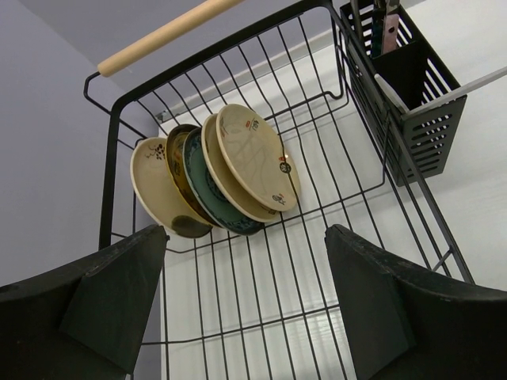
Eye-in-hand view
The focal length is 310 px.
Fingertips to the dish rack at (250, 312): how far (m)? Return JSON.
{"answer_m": 0.273}
